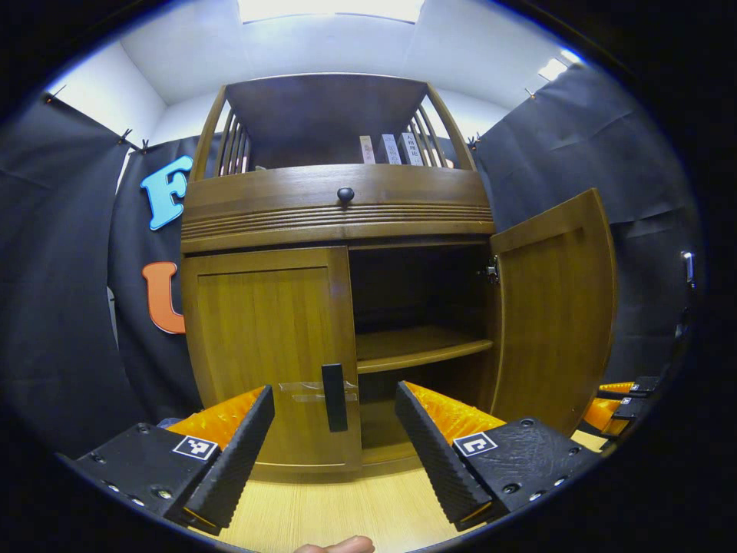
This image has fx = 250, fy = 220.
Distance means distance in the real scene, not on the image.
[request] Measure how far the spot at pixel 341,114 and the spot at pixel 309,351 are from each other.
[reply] Somewhere around 73.8 cm.
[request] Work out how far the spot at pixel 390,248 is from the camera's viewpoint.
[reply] 37.3 cm from the camera.
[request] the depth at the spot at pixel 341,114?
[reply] Depth: 59.9 cm.
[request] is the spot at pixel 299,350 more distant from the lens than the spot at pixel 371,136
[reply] No.
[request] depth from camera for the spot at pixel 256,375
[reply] Its depth is about 30.7 cm.
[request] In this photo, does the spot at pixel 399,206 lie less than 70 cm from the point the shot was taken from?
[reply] Yes.
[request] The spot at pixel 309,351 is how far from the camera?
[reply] Somewhere near 32.8 cm.
